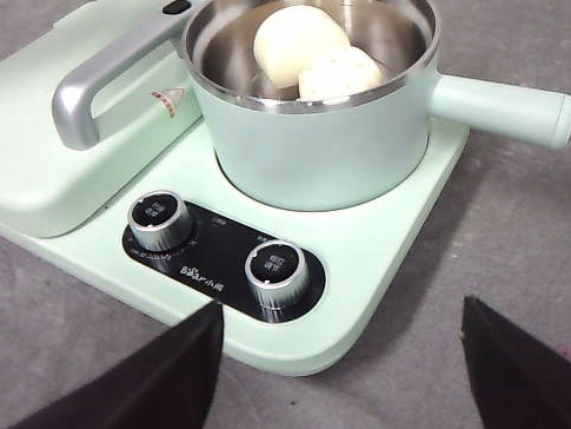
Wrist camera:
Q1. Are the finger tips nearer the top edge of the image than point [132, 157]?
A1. No.

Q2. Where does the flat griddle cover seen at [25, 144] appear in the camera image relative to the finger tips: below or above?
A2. Above.

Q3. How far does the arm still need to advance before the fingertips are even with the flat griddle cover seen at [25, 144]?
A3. Approx. 22.7 cm.

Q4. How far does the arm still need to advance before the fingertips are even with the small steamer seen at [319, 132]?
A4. Approx. 17.2 cm.

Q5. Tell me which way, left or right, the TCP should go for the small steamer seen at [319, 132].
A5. Left.

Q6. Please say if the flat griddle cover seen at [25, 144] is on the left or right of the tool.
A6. Left.

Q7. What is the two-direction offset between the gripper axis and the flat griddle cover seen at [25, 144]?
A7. Left: 20.3 cm, then down: 2.5 cm.

